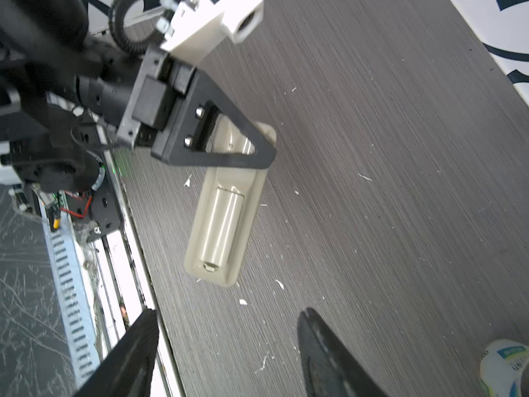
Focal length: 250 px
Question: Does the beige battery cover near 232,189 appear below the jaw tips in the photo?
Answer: No.

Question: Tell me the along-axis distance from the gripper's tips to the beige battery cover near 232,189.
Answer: Around 113 mm.

